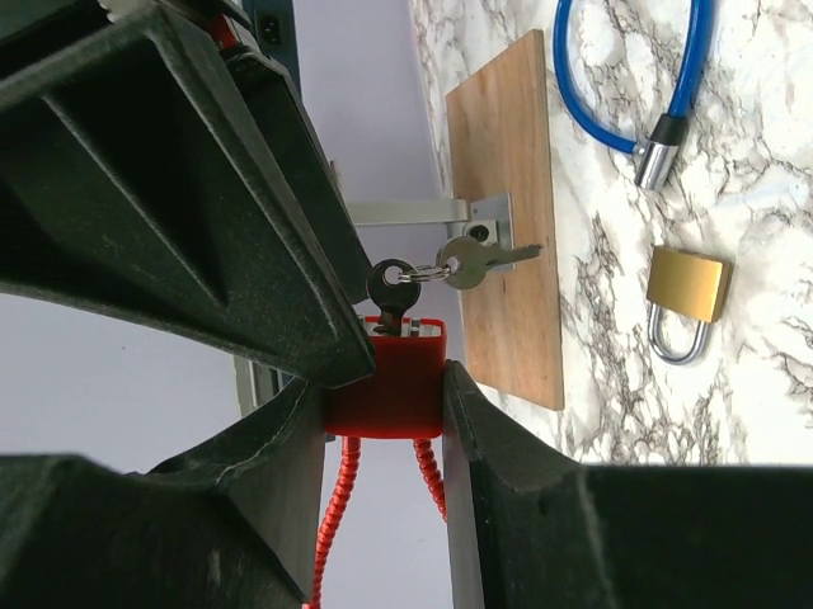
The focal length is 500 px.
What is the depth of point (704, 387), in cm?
42.3
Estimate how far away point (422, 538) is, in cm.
76.0
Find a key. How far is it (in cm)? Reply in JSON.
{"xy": [394, 298], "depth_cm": 13.7}
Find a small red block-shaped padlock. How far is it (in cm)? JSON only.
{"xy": [394, 405], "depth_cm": 13.3}
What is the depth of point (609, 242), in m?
0.503
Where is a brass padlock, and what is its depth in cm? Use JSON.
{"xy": [690, 282], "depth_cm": 40.7}
